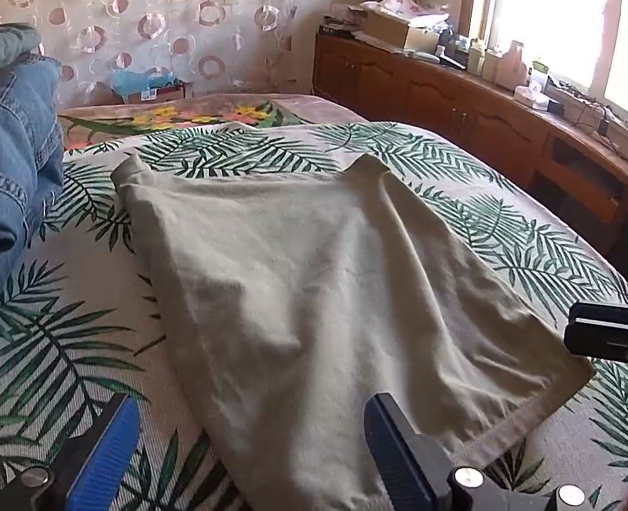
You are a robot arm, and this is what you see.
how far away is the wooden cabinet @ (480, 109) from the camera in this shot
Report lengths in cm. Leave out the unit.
134.2

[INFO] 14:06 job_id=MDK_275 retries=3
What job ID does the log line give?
The job ID is MDK_275.

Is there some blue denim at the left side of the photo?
Yes, there is blue denim at the left edge.

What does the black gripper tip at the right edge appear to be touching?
A corner of the beige cloth

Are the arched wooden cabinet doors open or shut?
Shut

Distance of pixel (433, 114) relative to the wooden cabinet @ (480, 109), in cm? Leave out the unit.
24.6

